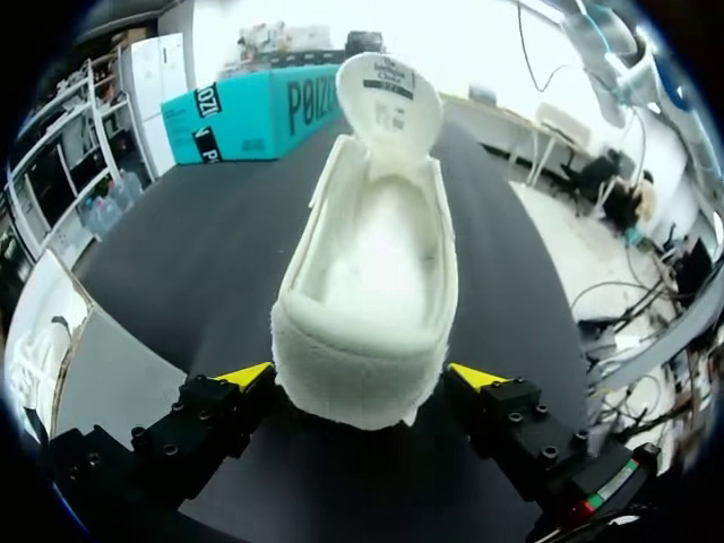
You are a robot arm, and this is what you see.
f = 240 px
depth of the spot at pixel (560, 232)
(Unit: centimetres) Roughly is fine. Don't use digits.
One hundred sixty-seven centimetres
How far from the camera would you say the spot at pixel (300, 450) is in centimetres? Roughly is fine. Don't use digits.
Twelve centimetres
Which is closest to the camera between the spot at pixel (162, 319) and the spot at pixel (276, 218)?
The spot at pixel (162, 319)
